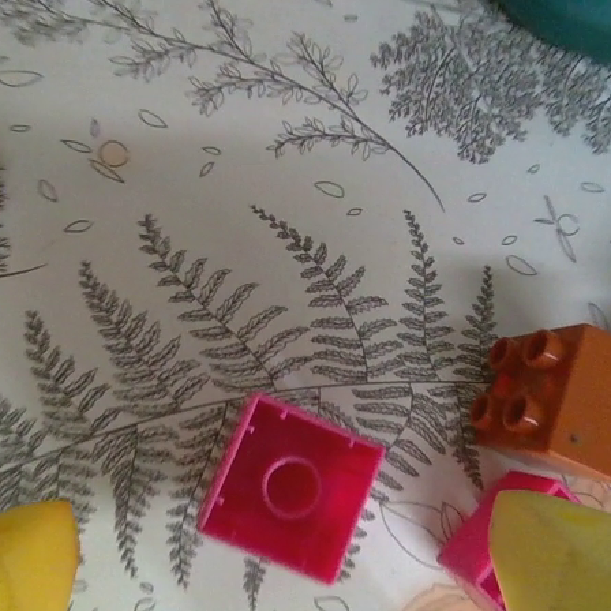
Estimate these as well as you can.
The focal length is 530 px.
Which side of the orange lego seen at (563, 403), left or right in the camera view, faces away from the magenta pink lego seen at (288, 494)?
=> Right
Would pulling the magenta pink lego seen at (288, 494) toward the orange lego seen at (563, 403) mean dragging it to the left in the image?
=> No
